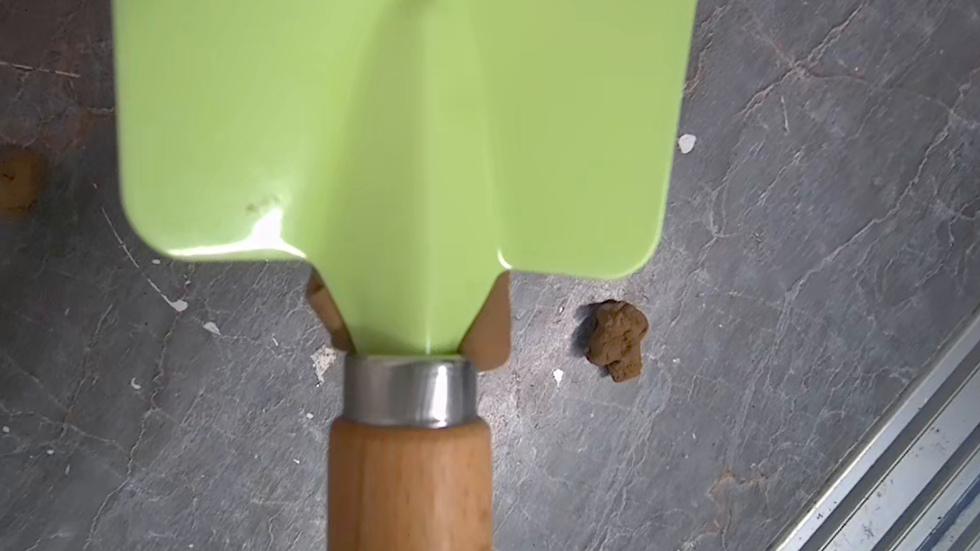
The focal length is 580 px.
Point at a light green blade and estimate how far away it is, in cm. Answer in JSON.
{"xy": [407, 6], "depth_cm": 6.9}
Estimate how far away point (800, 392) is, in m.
0.25
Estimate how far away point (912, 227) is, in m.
0.25
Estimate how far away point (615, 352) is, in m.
0.21
